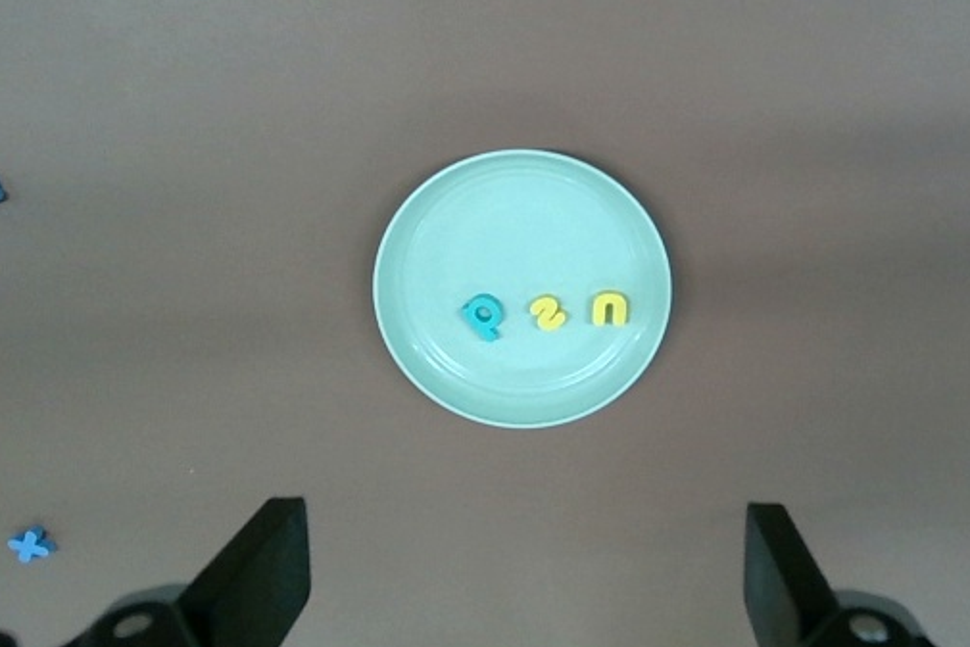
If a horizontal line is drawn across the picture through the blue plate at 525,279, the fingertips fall below it.
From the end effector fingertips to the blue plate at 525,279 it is 35.6 cm.
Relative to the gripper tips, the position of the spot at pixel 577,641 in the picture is lower.
